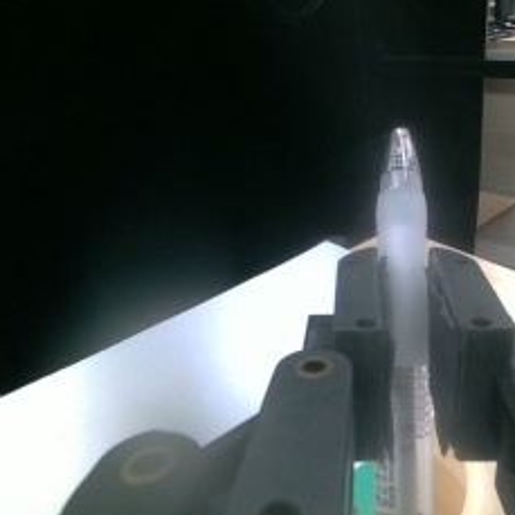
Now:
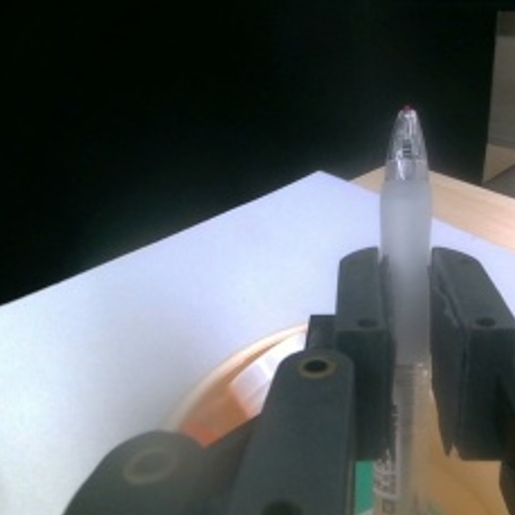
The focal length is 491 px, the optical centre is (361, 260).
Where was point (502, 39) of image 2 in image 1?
[490, 96]
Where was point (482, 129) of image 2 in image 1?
[474, 180]
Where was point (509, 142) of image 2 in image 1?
[499, 189]
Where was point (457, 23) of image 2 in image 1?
[447, 87]
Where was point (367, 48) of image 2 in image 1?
[365, 114]
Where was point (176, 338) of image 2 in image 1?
[214, 398]
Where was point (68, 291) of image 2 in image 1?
[116, 355]
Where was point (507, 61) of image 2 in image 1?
[495, 116]
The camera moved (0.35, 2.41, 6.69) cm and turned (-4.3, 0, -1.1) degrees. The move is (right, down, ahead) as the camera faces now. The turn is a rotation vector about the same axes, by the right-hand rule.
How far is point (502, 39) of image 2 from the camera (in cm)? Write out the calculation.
In image 1: (490, 96)
Lens distortion: small
With the camera's turn undone = (490, 96) rotated by (4.3, 0, 1.1) degrees = (497, 57)
Parallax in y = 57 - 39 = 18 px
Pixels from centre = 57 - 260 = -203 px
Depth = (focal length · move down - pixels from centre · move ahead) / parallax = (491 · 2.41 - (-203) · 6.69) / 18 = (1183.31 - (-1358.07)) / 18 = 2541.38 / 18 = 141.2 cm
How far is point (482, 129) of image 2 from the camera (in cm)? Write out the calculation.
In image 1: (474, 180)
Lens distortion: small
With the camera's turn undone = (474, 180) rotated by (4.3, 0, 1.1) degrees = (478, 144)
Parallax in y = 144 - 129 = 15 px
Pixels from centre = 144 - 260 = -116 px
Depth = (focal length · move down - pixels from centre · move ahead) / parallax = (491 · 2.41 - (-116) · 6.69) / 15 = (1183.31 - (-776.04)) / 15 = 1959.35 / 15 = 130.6 cm
